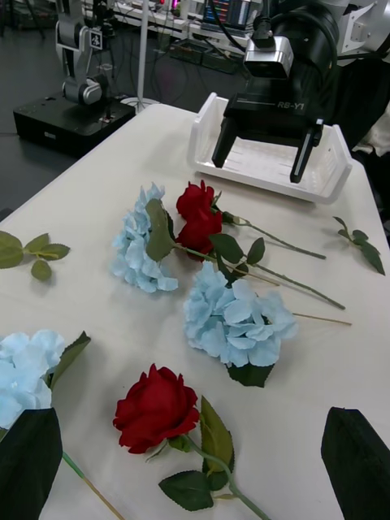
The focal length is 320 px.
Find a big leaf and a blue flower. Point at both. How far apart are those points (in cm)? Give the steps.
Big leaf: pixel (187, 490), depth ≈ 30.4 cm
Blue flower: pixel (239, 326), depth ≈ 36.4 cm
Offset across the image ≈ 15.8 cm
Depth offset = 36.4 − 30.4 = 6.0 cm
Distance = √(offset across the image² + depth offset²) = √(15.8² + 6.0²) = 16.9 cm
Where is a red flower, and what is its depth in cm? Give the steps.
Location: (160, 405)
Opposite edges: (119, 438), (185, 387)
Span in the image = √((185 − 119)² + (438 − 387)²) = 83 px
True span ≈ 8.0 cm
Distance from the camera = focal length × true span / span in the image = 320 × 8.0 / 83 = 30.8 cm
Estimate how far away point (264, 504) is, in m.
0.317
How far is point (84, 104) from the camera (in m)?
2.232
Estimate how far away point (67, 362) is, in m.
0.353
